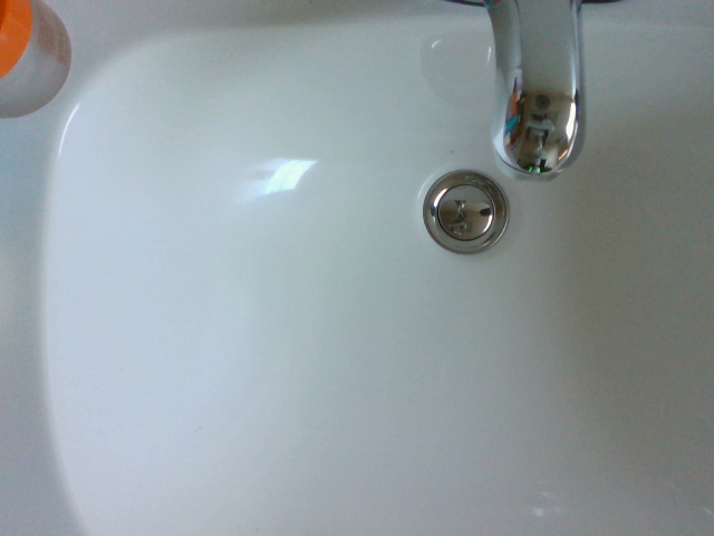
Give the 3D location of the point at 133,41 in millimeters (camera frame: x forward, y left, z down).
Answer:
(297, 98, -96)

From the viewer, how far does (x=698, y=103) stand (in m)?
0.29

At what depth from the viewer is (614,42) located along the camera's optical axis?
29.5cm

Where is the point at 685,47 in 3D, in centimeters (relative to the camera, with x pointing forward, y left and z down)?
(29.5, -14.1, -9.3)

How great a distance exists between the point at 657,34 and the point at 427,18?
0.10 meters

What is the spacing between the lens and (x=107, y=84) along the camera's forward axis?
29.8 centimetres

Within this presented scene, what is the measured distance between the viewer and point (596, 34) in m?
0.29

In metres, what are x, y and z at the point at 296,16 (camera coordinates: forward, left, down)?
(0.296, 0.027, -0.107)

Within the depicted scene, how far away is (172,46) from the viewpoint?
0.972 feet

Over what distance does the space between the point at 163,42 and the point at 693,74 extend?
230 mm

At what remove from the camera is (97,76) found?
0.30 m

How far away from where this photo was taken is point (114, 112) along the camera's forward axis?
0.30 m

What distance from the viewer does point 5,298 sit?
0.938 ft

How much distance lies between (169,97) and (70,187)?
2.28 inches

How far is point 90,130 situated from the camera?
298 millimetres
